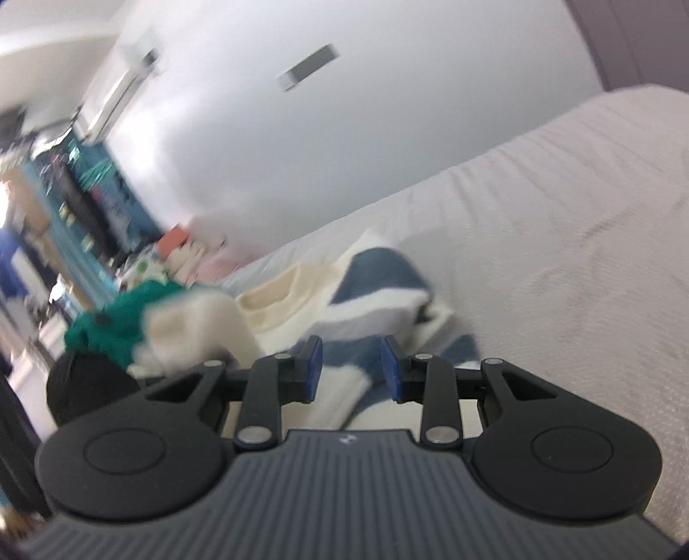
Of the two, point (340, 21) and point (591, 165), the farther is point (340, 21).
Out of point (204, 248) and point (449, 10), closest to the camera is point (449, 10).
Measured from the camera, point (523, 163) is 17.8 in away.
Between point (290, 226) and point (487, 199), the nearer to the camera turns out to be point (487, 199).
